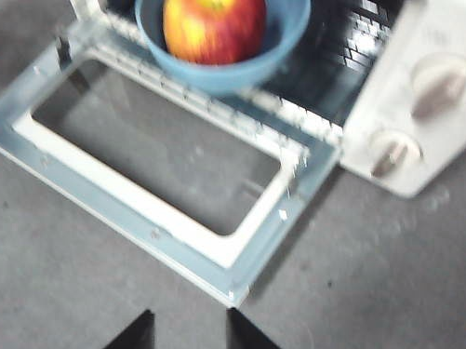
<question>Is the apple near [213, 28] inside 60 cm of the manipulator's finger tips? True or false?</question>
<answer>true</answer>
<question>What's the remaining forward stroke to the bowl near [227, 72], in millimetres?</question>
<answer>216 mm ahead.</answer>
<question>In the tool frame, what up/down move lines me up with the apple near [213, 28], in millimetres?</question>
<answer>Go 92 mm up.</answer>
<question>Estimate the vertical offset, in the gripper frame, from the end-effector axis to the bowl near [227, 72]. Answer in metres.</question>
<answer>It's 0.063 m up in the gripper's frame.</answer>
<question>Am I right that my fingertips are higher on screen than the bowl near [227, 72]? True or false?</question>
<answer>False.</answer>
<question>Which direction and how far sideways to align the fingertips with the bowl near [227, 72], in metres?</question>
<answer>I'd say 0.027 m right.</answer>
